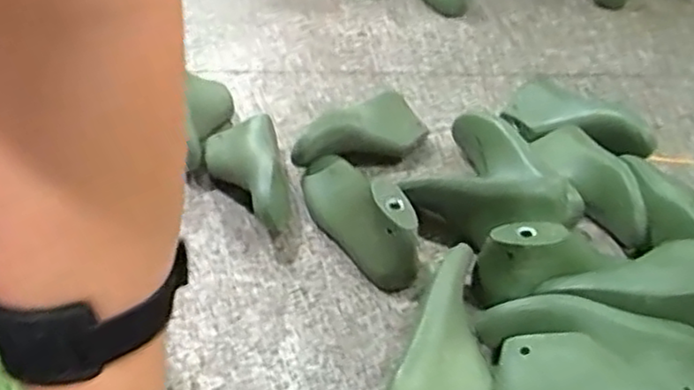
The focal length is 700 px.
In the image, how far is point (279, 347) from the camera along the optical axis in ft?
1.934

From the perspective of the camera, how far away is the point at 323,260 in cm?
67.4

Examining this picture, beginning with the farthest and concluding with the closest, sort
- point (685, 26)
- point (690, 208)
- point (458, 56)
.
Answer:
point (685, 26) → point (458, 56) → point (690, 208)

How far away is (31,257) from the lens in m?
0.206

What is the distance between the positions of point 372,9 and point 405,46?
0.105 metres

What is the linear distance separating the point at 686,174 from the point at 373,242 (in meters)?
0.440

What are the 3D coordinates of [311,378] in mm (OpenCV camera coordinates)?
(-29, 151, 567)

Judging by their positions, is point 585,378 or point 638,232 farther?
point 638,232

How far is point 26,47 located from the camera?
0.168m

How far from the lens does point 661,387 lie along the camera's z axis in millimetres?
506

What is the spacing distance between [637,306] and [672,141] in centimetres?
41.8

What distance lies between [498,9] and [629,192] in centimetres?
50.1

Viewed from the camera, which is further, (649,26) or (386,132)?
(649,26)

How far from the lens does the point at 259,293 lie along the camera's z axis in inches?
24.89

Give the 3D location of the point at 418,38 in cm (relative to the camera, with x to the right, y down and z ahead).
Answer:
(10.6, -23.0, 103.6)

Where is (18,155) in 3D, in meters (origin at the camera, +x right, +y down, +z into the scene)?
(-0.085, -0.010, 0.185)

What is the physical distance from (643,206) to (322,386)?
1.225 feet

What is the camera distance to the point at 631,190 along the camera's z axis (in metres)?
0.703

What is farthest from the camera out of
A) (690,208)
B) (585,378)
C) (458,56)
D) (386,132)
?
(458,56)

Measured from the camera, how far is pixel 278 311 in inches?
24.41

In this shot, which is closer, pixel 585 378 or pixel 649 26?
pixel 585 378

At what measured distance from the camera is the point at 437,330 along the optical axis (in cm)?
55.3

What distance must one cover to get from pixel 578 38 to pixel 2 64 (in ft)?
3.520
